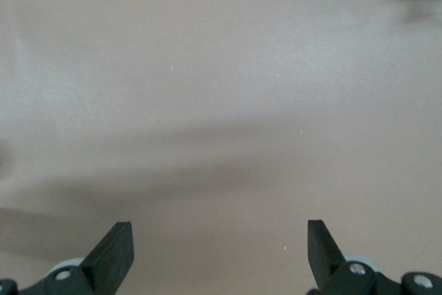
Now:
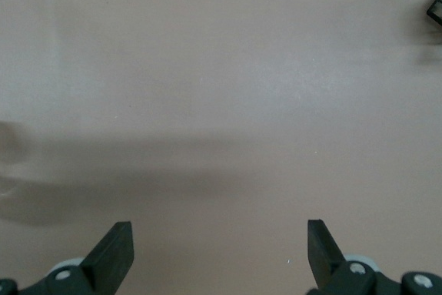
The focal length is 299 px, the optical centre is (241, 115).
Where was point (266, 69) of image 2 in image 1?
[239, 49]
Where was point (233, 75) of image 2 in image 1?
[205, 60]
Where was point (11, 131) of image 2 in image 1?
out of view
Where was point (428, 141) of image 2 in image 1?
[424, 106]
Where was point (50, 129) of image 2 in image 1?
[28, 137]
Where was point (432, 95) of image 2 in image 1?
[424, 56]
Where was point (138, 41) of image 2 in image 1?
[103, 36]
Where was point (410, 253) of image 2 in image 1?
[415, 227]
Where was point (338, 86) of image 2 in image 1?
[319, 58]
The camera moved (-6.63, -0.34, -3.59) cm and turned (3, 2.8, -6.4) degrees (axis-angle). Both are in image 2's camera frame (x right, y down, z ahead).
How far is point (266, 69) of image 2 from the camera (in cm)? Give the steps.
Same point in image 1: (239, 49)
Lens distortion: small
Corrected for the turn = (239, 49) rotated by (-3, -2.8, 6.4) degrees = (231, 65)
Disparity in x = 231 − 266 = -35 px
Pixels from centre = 231 − 241 = -10 px
Depth = (focal length × move right − pixels from centre × move ahead) / disparity = (299 × (-6.63) − (-10) × (-3.59)) / (-35) = (-1982.37 − 35.9) / (-35) = -2018.27 / (-35) = 57.7 cm
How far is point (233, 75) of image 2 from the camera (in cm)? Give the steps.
Same point in image 1: (205, 60)
Lens distortion: small
Corrected for the turn = (205, 60) rotated by (-3, -2.8, 6.4) degrees = (196, 71)
Disparity in x = 196 − 233 = -37 px
Pixels from centre = 196 − 241 = -45 px
Depth = (focal length × move right − pixels from centre × move ahead) / disparity = (299 × (-6.63) − (-45) × (-3.59)) / (-37) = (-1982.37 − 161.55) / (-37) = -2143.92 / (-37) = 57.9 cm
